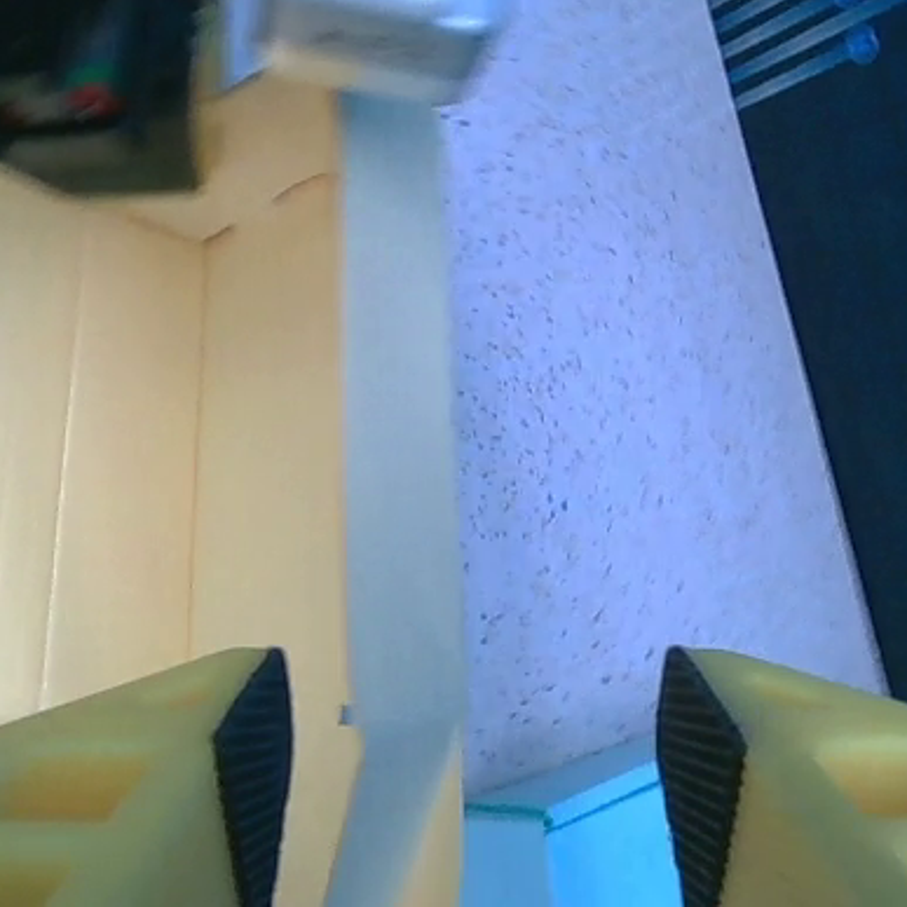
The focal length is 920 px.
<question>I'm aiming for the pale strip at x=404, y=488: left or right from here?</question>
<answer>left</answer>
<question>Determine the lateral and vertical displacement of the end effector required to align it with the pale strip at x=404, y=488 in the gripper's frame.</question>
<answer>left: 1.4 cm, then down: 4.0 cm</answer>
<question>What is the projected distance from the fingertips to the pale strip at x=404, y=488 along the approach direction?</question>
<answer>9.4 cm</answer>
